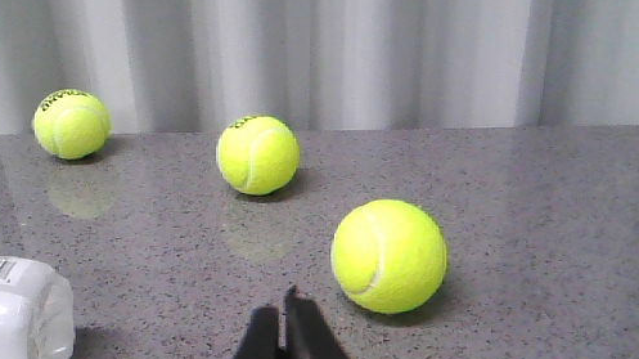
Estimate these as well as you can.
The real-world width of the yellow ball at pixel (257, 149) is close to 6.8 centimetres.
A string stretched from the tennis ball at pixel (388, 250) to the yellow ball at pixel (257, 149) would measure 18.0 centimetres.
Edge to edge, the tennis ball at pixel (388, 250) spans 6.7 centimetres.
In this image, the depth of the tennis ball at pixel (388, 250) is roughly 35.2 centimetres.
